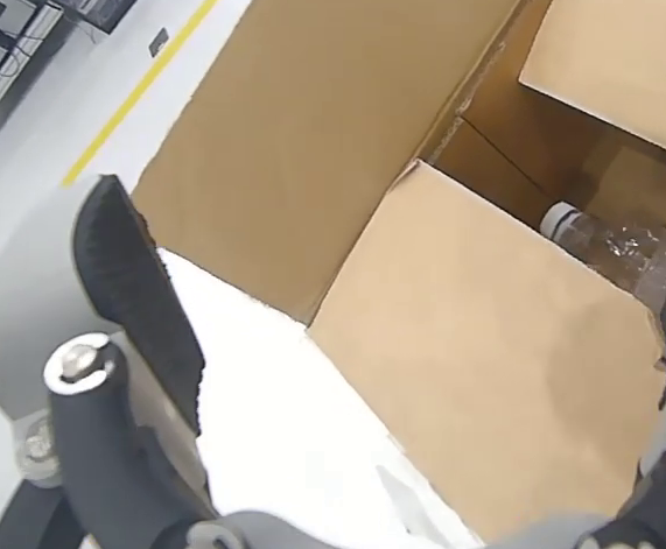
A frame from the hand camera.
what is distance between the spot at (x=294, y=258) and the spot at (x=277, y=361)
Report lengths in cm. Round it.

Estimated: 26 cm.

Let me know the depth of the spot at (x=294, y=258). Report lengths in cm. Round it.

Somewhere near 32 cm.

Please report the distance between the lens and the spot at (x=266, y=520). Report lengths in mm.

Maybe 69 mm.

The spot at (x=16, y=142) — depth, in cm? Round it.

The depth is 318 cm.

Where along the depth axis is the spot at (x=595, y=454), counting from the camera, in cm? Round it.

I'd say 21 cm.

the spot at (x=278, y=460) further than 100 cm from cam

No.

